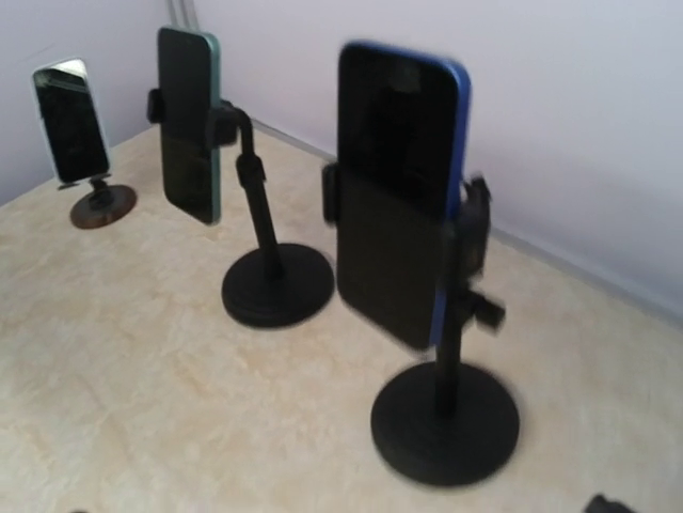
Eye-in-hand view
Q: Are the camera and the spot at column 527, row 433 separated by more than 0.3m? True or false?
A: true
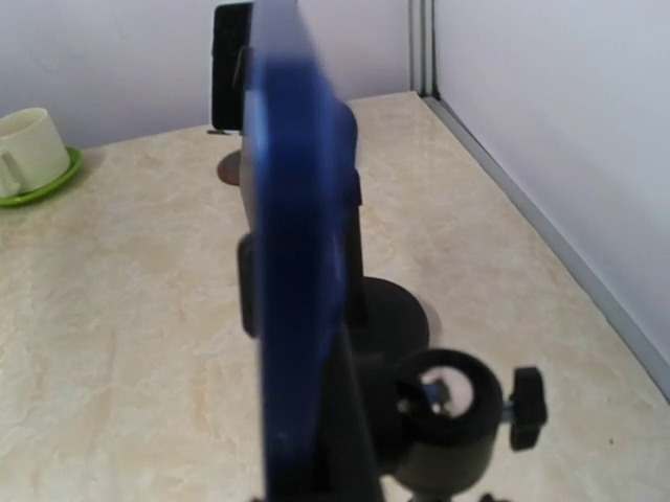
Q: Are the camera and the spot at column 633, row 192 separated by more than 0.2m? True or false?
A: true
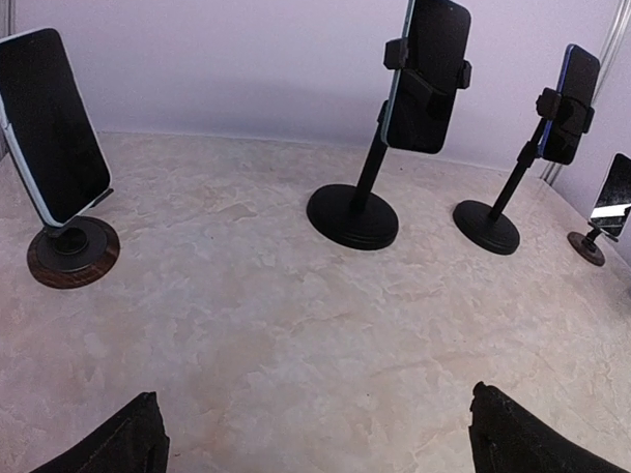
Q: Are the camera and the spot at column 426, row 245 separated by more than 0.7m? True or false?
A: false
